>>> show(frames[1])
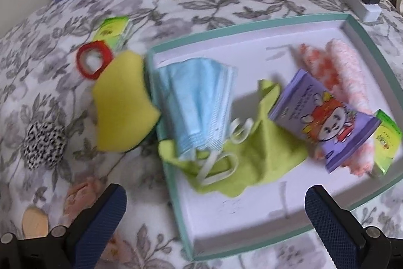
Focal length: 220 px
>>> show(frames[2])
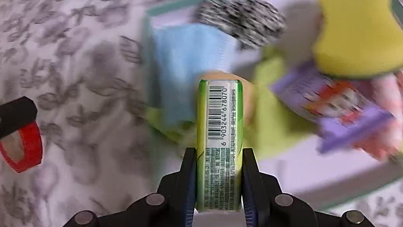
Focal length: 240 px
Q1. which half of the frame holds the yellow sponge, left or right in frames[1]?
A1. Left.

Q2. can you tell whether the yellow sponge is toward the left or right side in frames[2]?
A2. Right.

